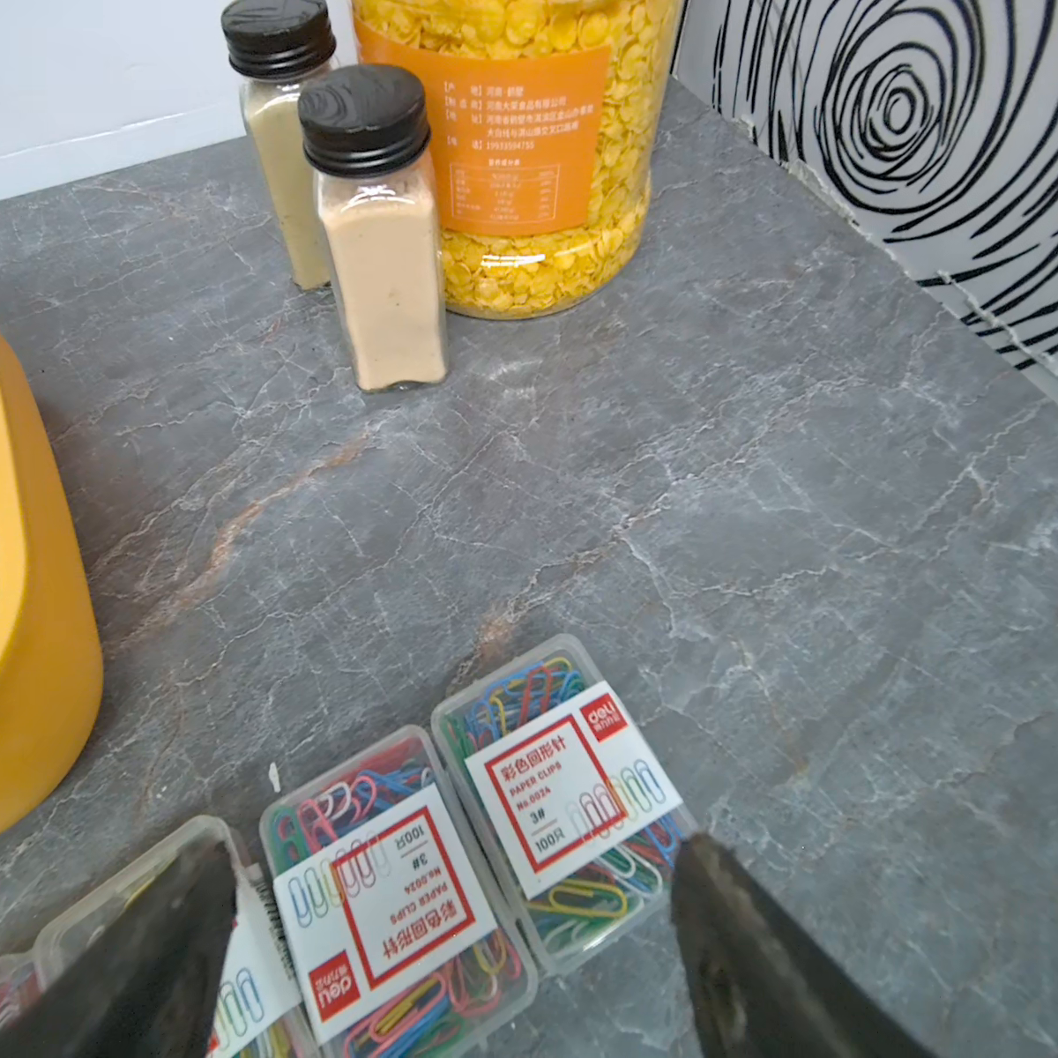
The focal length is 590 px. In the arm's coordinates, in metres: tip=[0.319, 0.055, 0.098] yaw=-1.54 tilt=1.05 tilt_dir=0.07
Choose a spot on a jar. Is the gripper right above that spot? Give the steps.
Jar: at (539, 248)
Going straight down, the gripper lands at: (471, 896)
Gap right in the picture ≈ 0.031 m
Gap up in the picture ≈ 0.222 m
Picture right, in the arm's axes = (cos(yaw), sin(yaw)) = (cos(-1.54), sin(-1.54)) = (0.031, -1.000)
Picture up, in the arm's axes = (-sin(yaw), cos(yaw)) = (1.000, 0.031)
Move = gap right * picture right + gap up * picture up = 0.031 * (0.031, -1.000) + 0.222 * (1.000, 0.031) = (0.223, -0.024) m
Goal = tip + move = (0.319, 0.055) + (0.223, -0.024) = (0.542, 0.031) m
Length of the move = sqrt(0.223^2 + (-0.024)^2) = 0.224 m
Lined up (within 0.02 m)? 0.224 >= 0.02, so no
